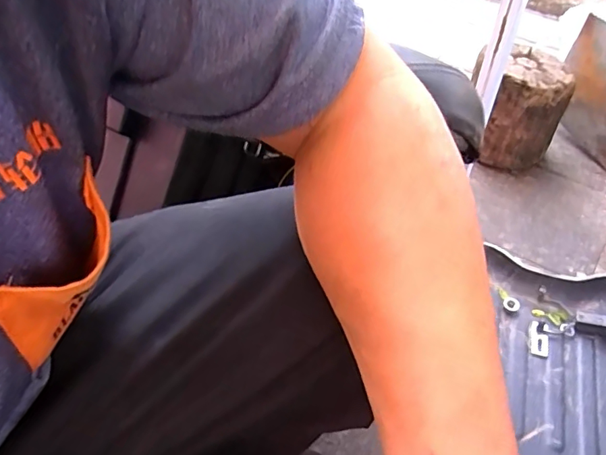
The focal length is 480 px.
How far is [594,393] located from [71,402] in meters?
0.73

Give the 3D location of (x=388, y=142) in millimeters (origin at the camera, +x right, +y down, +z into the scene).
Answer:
(45, -42, 251)

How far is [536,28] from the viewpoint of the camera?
1711mm

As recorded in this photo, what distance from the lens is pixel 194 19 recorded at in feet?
0.71

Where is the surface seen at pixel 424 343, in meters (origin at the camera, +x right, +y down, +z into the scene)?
(0.060, 0.057, 0.224)

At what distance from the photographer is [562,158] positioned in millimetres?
1172

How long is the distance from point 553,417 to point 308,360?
54.7 centimetres

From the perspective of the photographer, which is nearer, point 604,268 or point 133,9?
point 133,9

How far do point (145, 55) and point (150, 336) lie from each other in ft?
0.56

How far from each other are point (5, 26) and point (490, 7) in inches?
75.09

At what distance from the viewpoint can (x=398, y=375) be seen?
0.750ft

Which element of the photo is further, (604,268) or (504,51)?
(604,268)

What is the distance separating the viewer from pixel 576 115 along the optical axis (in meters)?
1.15

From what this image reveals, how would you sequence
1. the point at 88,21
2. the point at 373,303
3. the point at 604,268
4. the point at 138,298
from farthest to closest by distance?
the point at 604,268
the point at 138,298
the point at 373,303
the point at 88,21

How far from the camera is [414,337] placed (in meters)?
0.23

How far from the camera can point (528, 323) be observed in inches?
30.53

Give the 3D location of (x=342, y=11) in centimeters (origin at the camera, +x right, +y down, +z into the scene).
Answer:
(2.2, -10.7, 25.7)

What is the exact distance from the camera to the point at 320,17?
24.9 cm

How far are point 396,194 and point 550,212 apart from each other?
93.0 cm

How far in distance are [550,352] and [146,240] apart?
659mm

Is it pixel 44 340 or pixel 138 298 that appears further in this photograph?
pixel 138 298

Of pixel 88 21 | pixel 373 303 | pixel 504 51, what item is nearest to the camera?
pixel 88 21

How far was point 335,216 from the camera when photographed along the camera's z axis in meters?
0.26
